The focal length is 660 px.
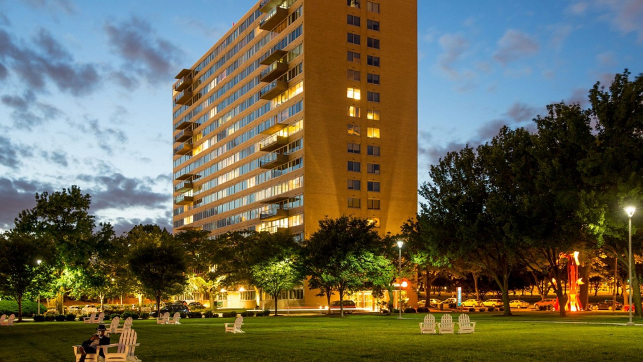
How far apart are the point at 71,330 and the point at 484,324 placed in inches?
1042

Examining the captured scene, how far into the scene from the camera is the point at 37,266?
6569cm

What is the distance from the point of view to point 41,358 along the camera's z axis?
22.9 metres

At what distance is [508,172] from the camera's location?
61.3 metres

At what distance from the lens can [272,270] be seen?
7362cm

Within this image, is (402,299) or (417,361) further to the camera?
(402,299)

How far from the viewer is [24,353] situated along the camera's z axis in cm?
2525

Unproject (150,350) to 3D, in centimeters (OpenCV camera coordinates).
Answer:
(-663, 657, 2556)

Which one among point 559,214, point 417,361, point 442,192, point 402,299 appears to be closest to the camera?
point 417,361

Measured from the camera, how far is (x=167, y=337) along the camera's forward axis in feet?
110

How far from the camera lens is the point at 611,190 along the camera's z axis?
4812 cm

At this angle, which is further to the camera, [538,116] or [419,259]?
[419,259]

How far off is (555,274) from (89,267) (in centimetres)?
5020

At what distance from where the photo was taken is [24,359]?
22.9 meters

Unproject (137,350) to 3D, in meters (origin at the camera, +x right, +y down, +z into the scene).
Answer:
(-7.21, 6.65, 25.92)

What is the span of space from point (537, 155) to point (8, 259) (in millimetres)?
49375

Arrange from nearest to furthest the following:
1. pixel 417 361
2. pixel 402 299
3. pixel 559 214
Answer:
1. pixel 417 361
2. pixel 559 214
3. pixel 402 299

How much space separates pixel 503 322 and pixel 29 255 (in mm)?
44863

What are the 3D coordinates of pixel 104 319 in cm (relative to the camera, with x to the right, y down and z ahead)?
(-2108, 1341, 6406)

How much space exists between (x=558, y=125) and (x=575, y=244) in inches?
407

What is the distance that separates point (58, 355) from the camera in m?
24.0

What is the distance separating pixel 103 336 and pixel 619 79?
42400mm

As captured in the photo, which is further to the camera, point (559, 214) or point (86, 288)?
point (86, 288)
